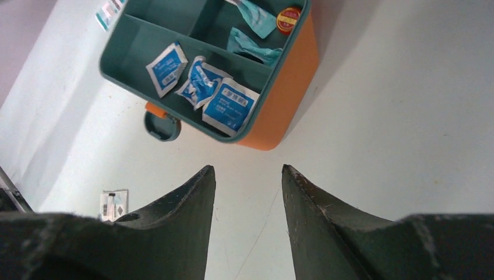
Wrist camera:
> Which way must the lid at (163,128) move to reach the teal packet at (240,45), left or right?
right
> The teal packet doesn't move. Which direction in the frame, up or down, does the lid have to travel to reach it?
up
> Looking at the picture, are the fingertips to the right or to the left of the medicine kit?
right
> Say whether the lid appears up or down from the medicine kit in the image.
down
